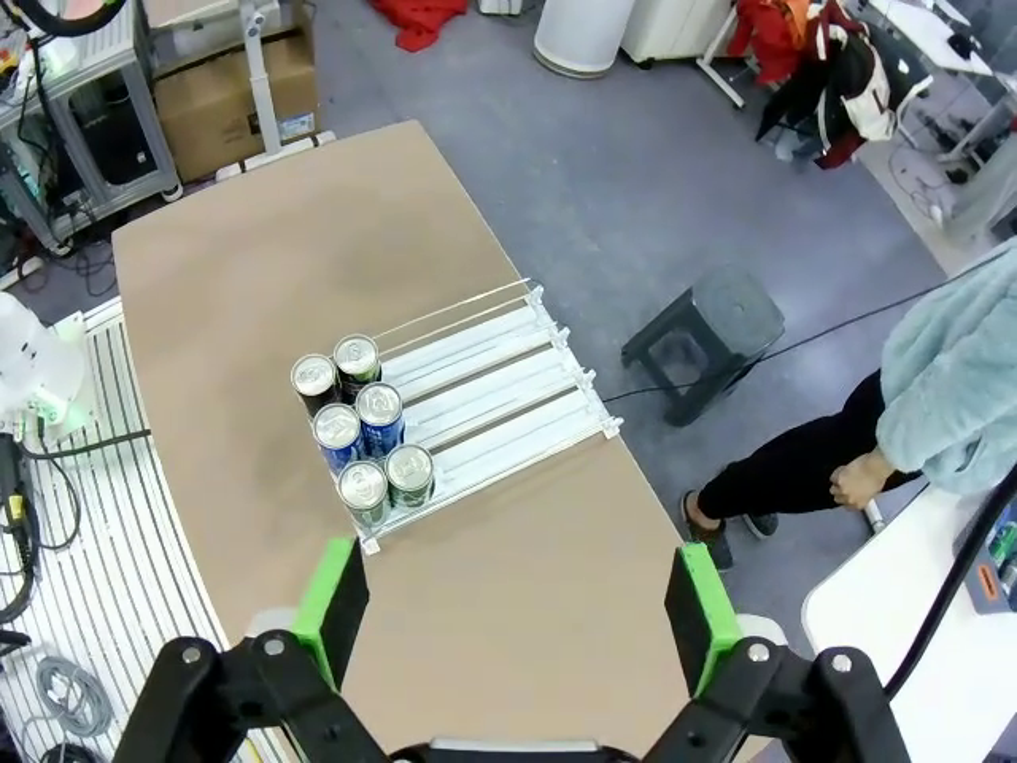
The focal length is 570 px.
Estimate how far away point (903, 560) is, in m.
0.807
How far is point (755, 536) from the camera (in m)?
1.753
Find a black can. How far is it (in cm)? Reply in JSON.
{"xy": [312, 377], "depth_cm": 62.8}
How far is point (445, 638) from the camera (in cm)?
66.0
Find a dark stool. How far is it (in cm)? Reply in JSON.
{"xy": [725, 313], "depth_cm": 151.5}
